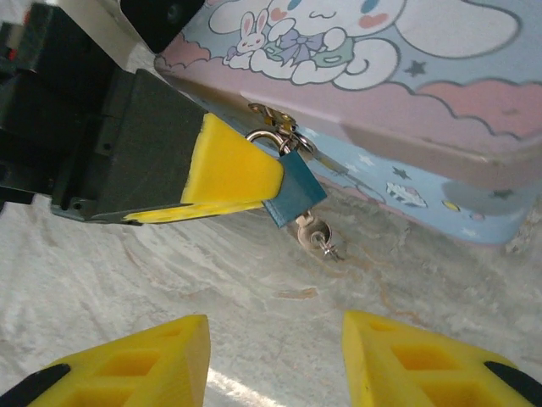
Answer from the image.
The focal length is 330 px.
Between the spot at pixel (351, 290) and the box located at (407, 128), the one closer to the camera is the box located at (407, 128).
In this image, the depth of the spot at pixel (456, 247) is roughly 7 inches.
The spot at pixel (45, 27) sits 4 inches from the camera.
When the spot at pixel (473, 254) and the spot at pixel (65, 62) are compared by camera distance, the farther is the spot at pixel (473, 254).
